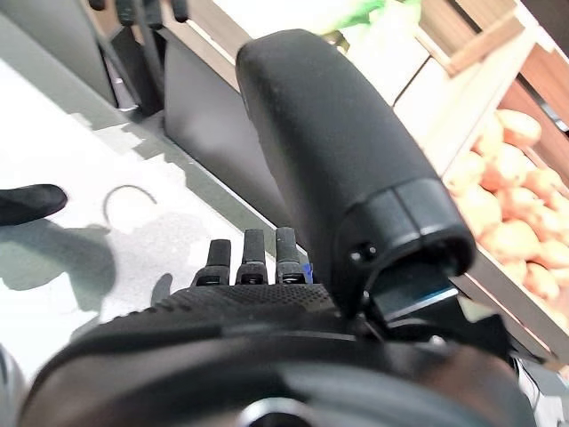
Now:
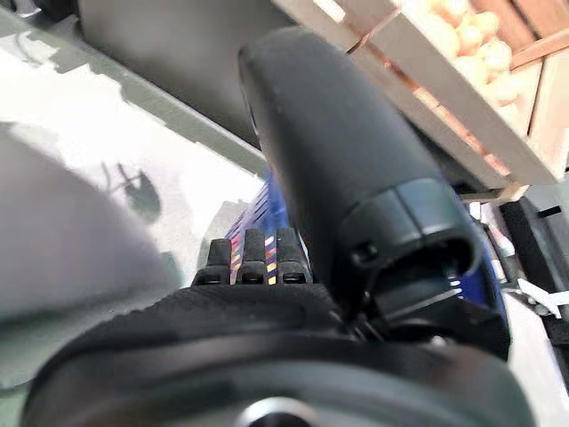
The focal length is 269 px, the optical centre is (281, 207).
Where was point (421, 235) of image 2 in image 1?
on the gripper
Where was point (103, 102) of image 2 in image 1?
[166, 188]
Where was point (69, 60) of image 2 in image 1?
[150, 150]
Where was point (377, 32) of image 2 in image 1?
hidden
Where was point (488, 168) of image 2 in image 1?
[529, 338]
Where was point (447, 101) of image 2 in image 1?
[477, 273]
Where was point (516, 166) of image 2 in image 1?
[558, 348]
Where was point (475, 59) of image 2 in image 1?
[524, 220]
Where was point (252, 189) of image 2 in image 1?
hidden
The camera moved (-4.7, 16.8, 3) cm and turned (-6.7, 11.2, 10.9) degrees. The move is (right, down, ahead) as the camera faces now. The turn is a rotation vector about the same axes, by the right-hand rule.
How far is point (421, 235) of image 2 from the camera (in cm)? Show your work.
Match in image 1: it moves with the camera, so can't triangulate
Depth ~ 5.2 cm
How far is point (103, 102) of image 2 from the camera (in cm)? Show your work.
Match in image 1: (166, 188)
Lens distortion: small
Corrected for the turn = (166, 188) rotated by (6.7, -11.2, -10.9) degrees = (91, 183)
Disparity in y = 183 - 102 = 81 px
Pixels from centre = 183 - 207 = -24 px
Depth = (focal length * move down - pixels from centre * move ahead) / disparity = (269 * 16.8 - (-24) * 3) / 81 = (4519.2 - (-72)) / 81 = 4591.2 / 81 = 56.7 cm
